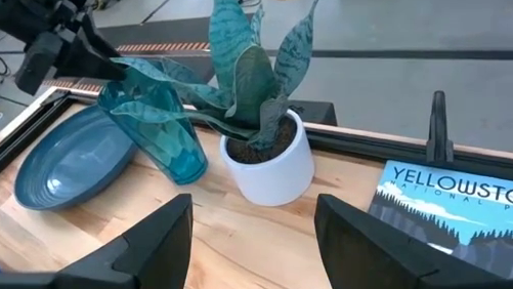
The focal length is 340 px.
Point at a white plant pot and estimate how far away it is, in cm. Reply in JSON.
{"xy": [273, 181], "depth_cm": 36.7}
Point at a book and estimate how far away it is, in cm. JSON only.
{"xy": [476, 215], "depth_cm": 30.7}
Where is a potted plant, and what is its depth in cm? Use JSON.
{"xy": [251, 123], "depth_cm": 32.3}
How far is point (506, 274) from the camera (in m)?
0.27
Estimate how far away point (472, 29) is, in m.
1.80
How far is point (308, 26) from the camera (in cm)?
29.3
